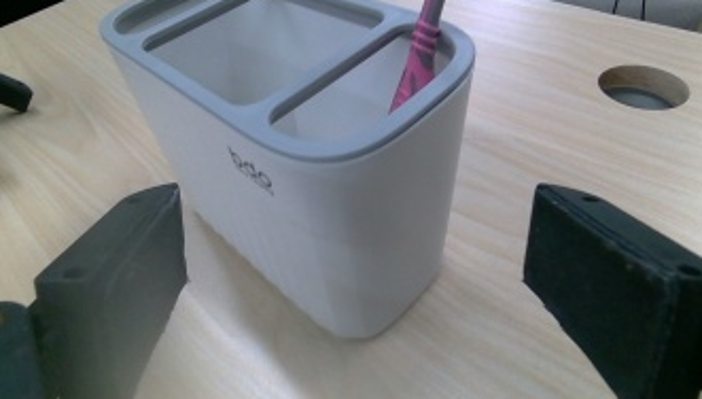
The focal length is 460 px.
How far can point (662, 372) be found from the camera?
0.228ft

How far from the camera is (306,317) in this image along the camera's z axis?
0.212m

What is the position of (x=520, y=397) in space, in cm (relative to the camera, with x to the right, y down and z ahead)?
(6.4, 7.5, 18.3)

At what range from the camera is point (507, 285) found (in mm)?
217

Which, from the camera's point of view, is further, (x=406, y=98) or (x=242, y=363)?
(x=242, y=363)

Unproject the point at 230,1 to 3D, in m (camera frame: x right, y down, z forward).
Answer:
(-0.052, -0.086, 0.192)

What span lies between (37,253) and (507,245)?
10.03 inches

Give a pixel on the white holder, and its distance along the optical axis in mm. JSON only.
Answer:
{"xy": [291, 189], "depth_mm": 131}

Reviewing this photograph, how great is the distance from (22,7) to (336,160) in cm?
109.5

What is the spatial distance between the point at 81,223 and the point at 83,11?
0.339 meters

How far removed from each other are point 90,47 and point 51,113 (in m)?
0.107

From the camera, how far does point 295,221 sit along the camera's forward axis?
0.469 feet

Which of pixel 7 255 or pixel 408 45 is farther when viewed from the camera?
pixel 7 255

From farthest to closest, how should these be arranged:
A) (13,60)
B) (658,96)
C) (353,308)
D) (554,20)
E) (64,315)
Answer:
(13,60) > (554,20) > (658,96) > (353,308) > (64,315)

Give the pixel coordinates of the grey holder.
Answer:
(291,139)

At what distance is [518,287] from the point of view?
215 mm

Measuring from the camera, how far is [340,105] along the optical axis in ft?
0.652

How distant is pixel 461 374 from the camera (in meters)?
0.190

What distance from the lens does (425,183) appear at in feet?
0.499
